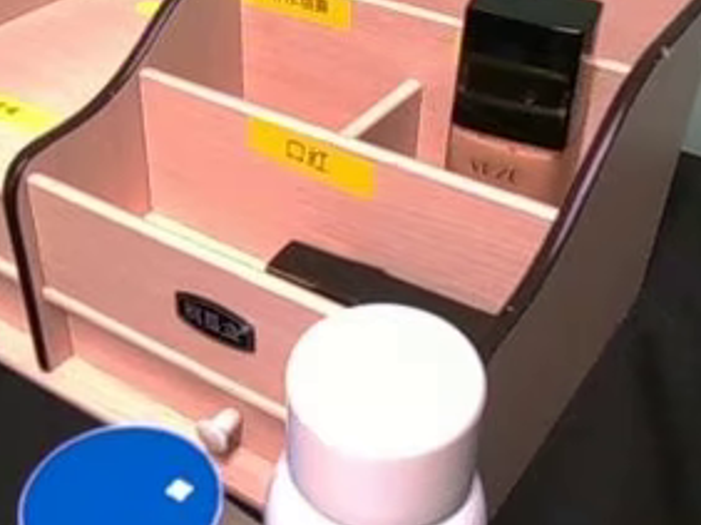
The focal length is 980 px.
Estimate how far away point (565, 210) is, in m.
0.269
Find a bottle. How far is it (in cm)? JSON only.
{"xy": [376, 498], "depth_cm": 16.7}
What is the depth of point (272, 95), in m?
0.396
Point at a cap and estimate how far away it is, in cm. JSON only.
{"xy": [381, 379], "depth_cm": 17.0}
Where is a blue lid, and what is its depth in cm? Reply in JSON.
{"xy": [123, 493], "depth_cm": 26.2}
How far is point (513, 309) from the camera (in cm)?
25.6
